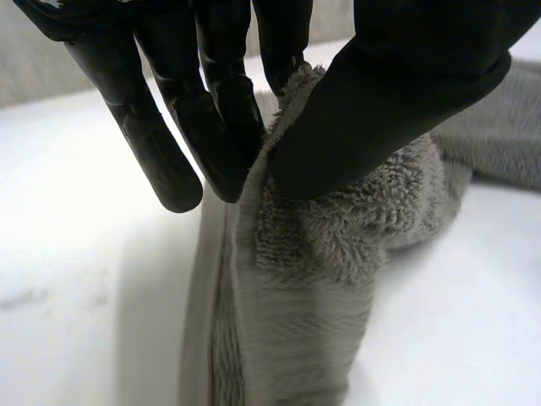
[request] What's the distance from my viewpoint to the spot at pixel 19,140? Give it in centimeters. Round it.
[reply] About 43 centimeters from the camera.
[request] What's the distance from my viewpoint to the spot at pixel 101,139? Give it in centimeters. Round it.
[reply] About 39 centimeters from the camera.
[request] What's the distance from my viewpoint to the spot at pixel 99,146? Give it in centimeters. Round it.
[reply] About 37 centimeters from the camera.
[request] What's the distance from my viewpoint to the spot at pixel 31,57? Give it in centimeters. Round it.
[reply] About 59 centimeters from the camera.
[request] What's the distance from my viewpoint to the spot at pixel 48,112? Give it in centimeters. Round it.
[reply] About 54 centimeters from the camera.
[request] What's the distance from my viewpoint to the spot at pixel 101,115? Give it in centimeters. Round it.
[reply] About 48 centimeters from the camera.
